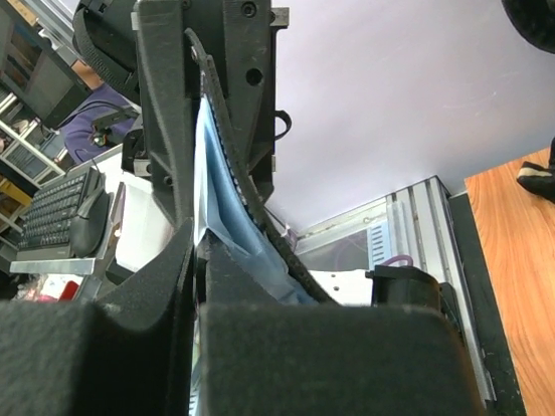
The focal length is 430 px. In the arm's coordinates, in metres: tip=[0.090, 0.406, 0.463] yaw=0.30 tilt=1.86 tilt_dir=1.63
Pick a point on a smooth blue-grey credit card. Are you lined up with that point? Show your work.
Smooth blue-grey credit card: pixel (217, 197)
Spot straight below the gripper: below the image
Offset right in the image ≈ 0.018 m
Offset up in the image ≈ -0.015 m (measured parallel to the ground, though from here the point appears above the landing spot)
Image right, in the arm's axes = (cos(yaw), sin(yaw)) = (cos(0.30), sin(0.30)) = (0.955, 0.296)
Image up, in the arm's axes = (-sin(yaw), cos(yaw)) = (-0.296, 0.955)
Move = offset right · image right + offset up · image up = 0.018 · (0.955, 0.296) + (-0.015) · (-0.296, 0.955) = (0.022, -0.009) m
New position = tip + move = (0.090, 0.406) + (0.022, -0.009) = (0.112, 0.397) m
Distance to move = √(0.022² + (-0.009)²) = 0.024 m
Lined up (within 0.02 m)? 0.024 ≥ 0.02, so no
